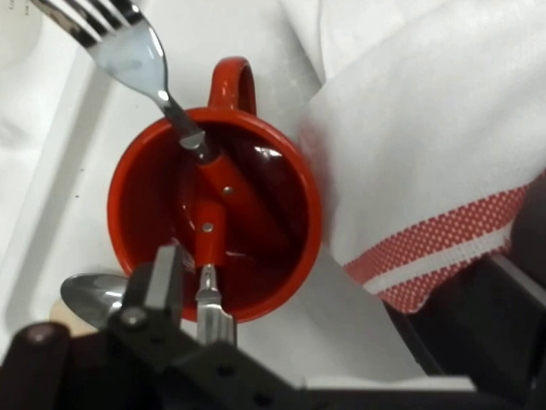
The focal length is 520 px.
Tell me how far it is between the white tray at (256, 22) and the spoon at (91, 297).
6.9 inches
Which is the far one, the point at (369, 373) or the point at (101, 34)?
the point at (369, 373)
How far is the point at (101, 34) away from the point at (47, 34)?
6.6 inches
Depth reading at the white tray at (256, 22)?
10.8 inches
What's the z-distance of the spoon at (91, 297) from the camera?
10.9 inches
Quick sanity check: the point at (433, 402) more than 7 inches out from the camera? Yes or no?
no
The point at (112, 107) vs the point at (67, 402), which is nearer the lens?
the point at (67, 402)
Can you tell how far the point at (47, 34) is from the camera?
11.4 inches
